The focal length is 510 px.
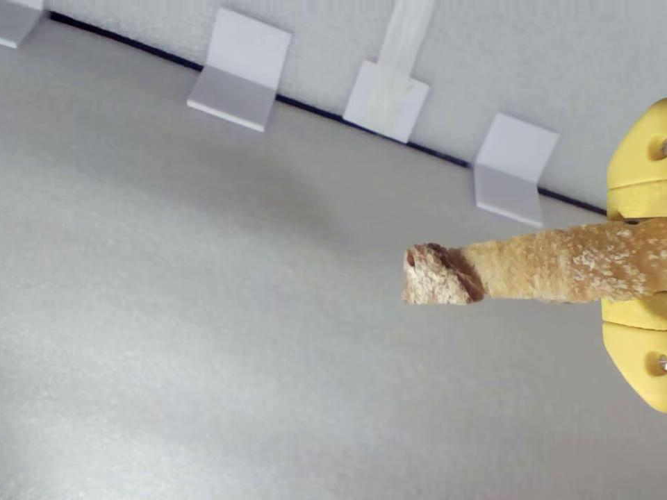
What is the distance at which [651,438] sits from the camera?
0.47m

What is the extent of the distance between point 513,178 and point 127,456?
43.6cm

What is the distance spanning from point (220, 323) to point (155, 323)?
0.05 meters

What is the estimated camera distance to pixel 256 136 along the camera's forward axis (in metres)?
0.49

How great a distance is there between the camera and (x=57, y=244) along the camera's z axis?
409 millimetres

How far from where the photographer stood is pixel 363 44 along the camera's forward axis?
0.51 m

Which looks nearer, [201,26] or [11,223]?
[11,223]

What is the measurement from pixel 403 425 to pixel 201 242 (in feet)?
0.74

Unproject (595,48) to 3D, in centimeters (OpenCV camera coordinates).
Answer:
(25.6, -19.6, 51.4)

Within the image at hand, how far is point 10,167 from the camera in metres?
0.42

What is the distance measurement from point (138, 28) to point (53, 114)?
125mm

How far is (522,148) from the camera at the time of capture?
0.54m

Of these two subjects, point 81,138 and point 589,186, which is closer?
point 81,138

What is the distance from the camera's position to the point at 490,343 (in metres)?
0.46

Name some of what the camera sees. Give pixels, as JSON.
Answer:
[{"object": "bread", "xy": [579, 262]}]

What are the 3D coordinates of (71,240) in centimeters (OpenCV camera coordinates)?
(-20.9, -0.7, 41.3)

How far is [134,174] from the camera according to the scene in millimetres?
445
